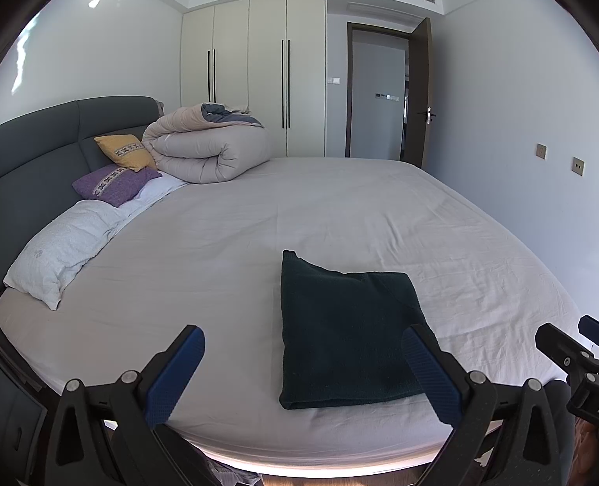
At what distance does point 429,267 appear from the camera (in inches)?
20.06

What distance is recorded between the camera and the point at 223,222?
74.8cm

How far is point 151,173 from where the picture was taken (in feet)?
3.59

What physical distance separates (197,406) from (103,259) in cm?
62.2

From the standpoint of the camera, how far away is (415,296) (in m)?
0.38

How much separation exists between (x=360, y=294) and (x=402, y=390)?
0.576ft

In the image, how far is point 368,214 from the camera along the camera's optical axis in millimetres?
766

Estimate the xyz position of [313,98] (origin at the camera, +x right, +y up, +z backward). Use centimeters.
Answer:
(14.1, 149.0, -213.7)

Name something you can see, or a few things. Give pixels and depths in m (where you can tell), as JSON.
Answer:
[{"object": "white pillow", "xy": [59, 251]}, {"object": "purple cushion", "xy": [115, 182], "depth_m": 0.891}, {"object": "yellow cushion", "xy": [124, 151], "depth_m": 1.007}, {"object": "rolled beige duvet", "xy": [208, 150], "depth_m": 1.137}, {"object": "dark green garment", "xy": [344, 332], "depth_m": 0.324}, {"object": "dark headboard", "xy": [36, 150]}]

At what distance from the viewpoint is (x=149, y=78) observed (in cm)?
150.9

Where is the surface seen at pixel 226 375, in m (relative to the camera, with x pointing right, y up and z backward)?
(-0.109, -0.194, -0.301)

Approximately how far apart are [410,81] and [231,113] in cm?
211.9

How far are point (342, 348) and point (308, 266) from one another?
19.5 centimetres

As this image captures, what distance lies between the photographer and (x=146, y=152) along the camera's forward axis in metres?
1.16

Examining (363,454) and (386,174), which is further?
(386,174)

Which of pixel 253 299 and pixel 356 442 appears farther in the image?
pixel 253 299

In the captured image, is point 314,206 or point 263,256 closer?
point 263,256

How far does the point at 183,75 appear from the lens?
1966mm
